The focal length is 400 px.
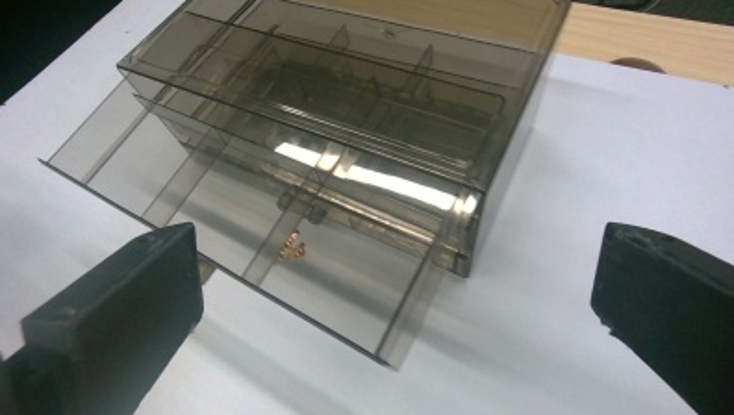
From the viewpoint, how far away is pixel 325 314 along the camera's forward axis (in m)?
0.255

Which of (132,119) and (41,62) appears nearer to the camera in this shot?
(132,119)

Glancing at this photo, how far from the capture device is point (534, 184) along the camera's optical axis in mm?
275

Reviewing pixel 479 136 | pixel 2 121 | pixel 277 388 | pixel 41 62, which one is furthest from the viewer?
pixel 41 62

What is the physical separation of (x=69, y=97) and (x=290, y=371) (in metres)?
0.379

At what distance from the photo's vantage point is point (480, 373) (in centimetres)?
22.5

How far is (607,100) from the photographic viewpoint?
0.299m

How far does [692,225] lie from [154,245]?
29.3cm

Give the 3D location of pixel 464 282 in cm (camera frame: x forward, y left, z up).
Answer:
(25.1, -6.0, -4.6)

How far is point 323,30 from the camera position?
0.999ft

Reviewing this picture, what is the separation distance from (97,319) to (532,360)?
0.223 m

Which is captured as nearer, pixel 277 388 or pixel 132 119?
pixel 277 388

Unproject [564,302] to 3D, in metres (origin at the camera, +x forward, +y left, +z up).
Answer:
(0.236, -0.115, -0.056)

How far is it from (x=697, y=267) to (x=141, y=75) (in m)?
0.273

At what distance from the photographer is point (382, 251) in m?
0.269

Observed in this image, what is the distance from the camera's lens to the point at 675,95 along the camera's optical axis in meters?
0.292

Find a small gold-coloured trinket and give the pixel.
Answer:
(291, 247)

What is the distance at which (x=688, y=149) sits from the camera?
0.270m
